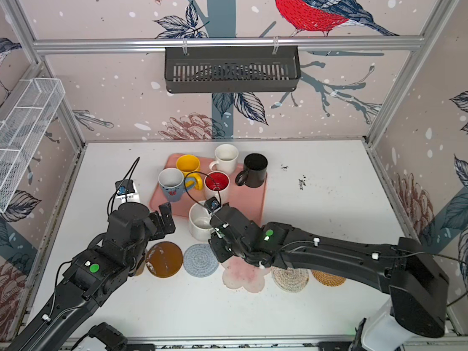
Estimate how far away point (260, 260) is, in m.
0.580
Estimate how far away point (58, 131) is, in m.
1.166
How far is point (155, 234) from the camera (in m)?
0.667
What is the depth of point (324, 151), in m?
1.208
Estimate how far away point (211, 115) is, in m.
1.202
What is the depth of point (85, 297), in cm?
48.1
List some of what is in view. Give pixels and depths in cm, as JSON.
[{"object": "black hanging wire basket", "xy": [188, 70], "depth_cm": 96.3}, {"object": "black mug", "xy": [253, 173], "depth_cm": 104.3}, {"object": "cream mug at back", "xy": [226, 155], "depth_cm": 109.7}]
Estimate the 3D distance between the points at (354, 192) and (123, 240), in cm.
85.9
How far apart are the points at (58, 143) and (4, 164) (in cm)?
39.9
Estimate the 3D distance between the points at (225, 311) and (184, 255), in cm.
19.6
